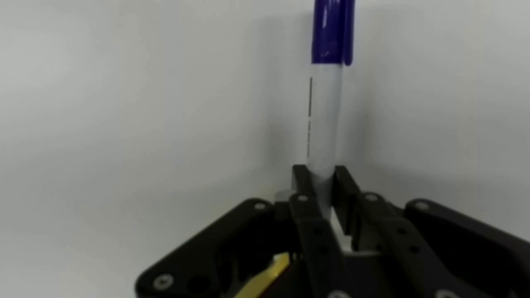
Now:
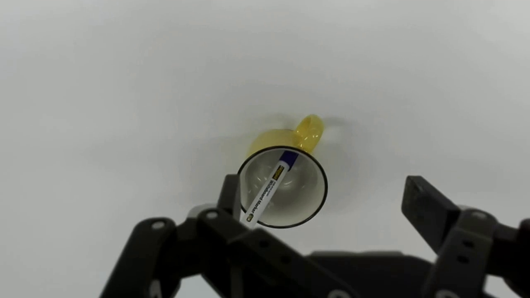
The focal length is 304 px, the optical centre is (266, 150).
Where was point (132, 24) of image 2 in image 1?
out of view
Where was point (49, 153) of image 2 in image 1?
out of view
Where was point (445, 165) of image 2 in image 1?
out of view
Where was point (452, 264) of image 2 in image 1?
on the gripper
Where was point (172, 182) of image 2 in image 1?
out of view
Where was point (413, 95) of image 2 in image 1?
[488, 176]
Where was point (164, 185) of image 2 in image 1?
out of view
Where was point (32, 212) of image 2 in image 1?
out of view
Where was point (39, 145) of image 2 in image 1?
out of view
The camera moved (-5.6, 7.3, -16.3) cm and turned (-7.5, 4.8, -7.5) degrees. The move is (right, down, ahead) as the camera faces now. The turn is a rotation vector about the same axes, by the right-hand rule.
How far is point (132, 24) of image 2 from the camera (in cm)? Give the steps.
Same point in image 1: out of view, so can't triangulate
Estimated depth: about 34.6 cm
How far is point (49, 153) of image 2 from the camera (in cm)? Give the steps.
Same point in image 1: out of view, so can't triangulate
Estimated depth: about 40.3 cm
